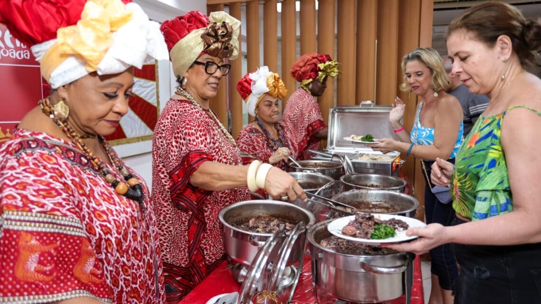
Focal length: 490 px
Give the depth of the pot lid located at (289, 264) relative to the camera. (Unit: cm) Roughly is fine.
124
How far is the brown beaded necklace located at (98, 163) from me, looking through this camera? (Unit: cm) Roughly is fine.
110
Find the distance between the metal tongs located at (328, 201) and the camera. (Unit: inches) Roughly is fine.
65
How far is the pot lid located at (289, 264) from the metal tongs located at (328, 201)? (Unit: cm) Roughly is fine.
46
